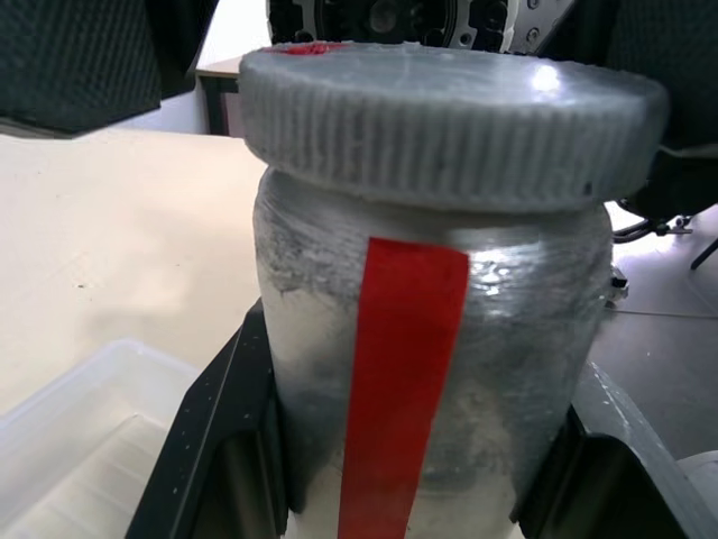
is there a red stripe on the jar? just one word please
yes

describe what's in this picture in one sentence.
a gripper's black fingers are holding a grey jar with a ribbed cap and a red stripe down its front, with a pale tabletop and a clear plastic container in the background.

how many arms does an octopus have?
an octopus has eight arms.

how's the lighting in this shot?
it's bright, with shiny glare spots on the jar and its cap.

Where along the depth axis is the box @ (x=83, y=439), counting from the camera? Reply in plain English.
I'd estimate 8.3 inches.

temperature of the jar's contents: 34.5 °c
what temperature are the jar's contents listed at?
34.5 °c

